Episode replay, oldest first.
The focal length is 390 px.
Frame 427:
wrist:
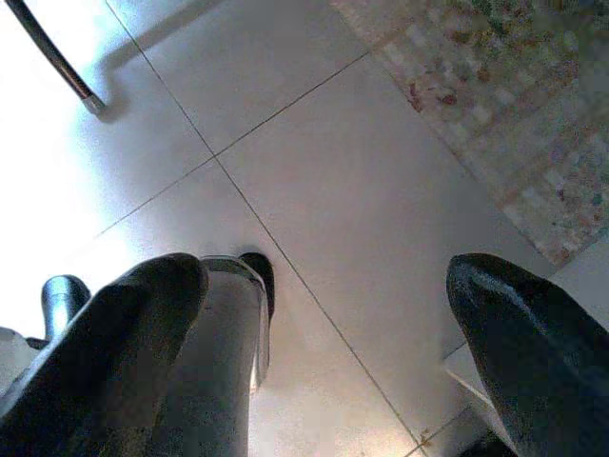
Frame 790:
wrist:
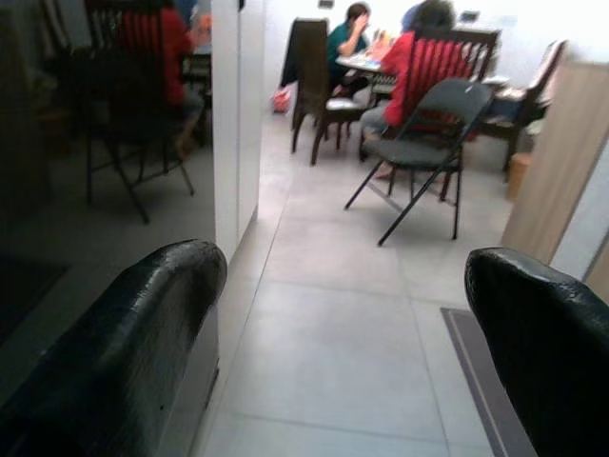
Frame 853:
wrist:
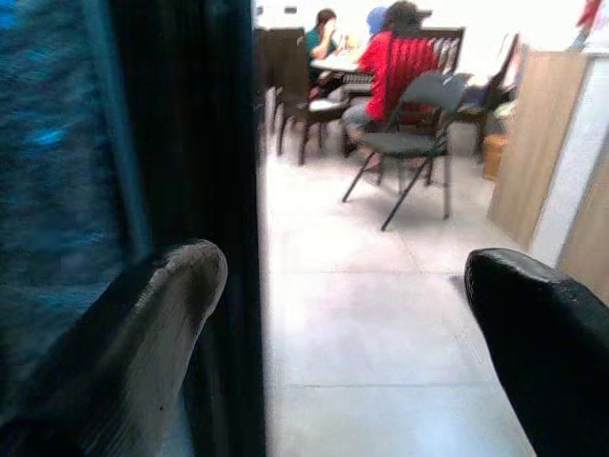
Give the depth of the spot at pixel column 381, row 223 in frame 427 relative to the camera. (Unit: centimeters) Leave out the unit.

65.6

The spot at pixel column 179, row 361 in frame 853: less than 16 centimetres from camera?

yes

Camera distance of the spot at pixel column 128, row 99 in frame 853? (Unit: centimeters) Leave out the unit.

17.8

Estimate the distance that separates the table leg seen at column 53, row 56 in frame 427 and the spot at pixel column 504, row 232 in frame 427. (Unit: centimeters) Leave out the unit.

77.9

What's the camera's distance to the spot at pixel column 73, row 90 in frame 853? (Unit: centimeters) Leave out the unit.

16.9

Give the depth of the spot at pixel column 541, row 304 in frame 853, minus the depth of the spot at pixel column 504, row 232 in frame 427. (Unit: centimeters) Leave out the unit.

-60.2

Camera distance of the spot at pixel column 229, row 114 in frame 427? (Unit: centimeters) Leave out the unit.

64.9

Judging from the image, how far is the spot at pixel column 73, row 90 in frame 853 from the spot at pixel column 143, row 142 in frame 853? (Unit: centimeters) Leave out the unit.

3.6

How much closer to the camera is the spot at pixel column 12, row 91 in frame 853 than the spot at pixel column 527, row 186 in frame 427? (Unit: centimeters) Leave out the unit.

52.0

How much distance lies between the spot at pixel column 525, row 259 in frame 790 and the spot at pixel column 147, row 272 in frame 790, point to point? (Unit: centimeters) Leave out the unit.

8.3

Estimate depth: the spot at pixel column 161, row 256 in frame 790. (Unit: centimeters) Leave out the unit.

8.2

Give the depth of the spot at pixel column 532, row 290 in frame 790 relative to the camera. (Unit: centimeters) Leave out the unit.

7.6

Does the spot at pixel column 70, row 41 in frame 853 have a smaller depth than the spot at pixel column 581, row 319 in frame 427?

no

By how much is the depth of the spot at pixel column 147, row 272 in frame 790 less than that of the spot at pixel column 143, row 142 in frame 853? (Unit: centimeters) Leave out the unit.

11.5

